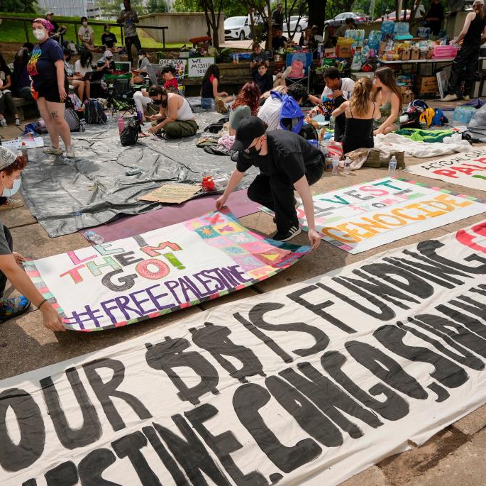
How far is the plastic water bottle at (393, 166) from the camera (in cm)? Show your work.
Edges: (392, 155), (392, 176)
Physical size ~ 25.9 cm
Apparent size = 176 - 155 = 21 px
Focal length ~ 470 px
Distance = focal length * physical size / apparent size = 470 * 25.9 / 21 = 579.7 cm
